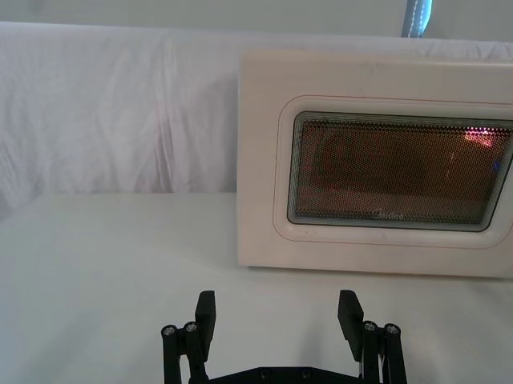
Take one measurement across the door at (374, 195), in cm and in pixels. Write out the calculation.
Actual size: about 24.0 cm
Edges: (372, 272), (380, 59)
Size in the image = sqrt((380 - 372)^2 + (272 - 59)^2) = 213 px
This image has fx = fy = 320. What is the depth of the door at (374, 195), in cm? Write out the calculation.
Distance from the camera = focal length * actual size / size in the image = 320 * 24.0 / 213 = 36.1 cm
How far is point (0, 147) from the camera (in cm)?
61.8
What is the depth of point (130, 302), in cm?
34.7
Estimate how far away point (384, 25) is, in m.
0.84
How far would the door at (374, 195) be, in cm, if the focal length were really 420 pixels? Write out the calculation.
Distance from the camera = focal length * actual size / size in the image = 420 * 24.0 / 213 = 47.3 cm
